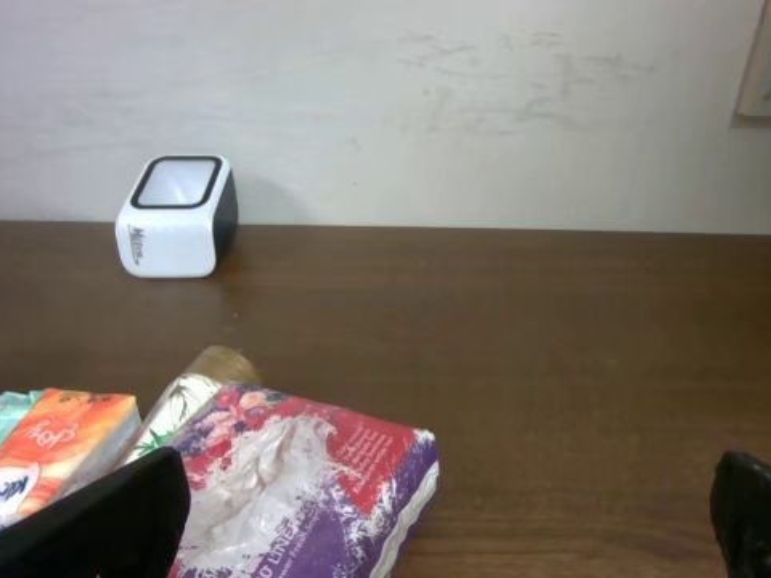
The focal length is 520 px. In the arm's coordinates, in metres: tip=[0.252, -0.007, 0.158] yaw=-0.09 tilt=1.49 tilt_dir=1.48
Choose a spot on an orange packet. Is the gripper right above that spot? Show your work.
Orange packet: pixel (50, 458)
Going straight down, the gripper lands: below the picture
Error right in the picture ≈ -0.180 m
Error up in the picture ≈ 0.101 m
Picture right, in the arm's axes = (cos(yaw), sin(yaw)) = (cos(-0.09), sin(-0.09)) = (0.996, -0.090)
Picture up, in the arm's axes = (-sin(yaw), cos(yaw)) = (0.090, 0.996)
Move = error right × picture right + error up × picture up = -0.180 × (0.996, -0.090) + 0.101 × (0.090, 0.996) = (-0.170, 0.117) m
New position = tip + move = (0.252, -0.007) + (-0.170, 0.117) = (0.082, 0.110) m
Length of the move = √((-0.170)² + 0.117²) = 0.206 m
Lined up (within 0.02 m)? 0.206 ≥ 0.02, so no
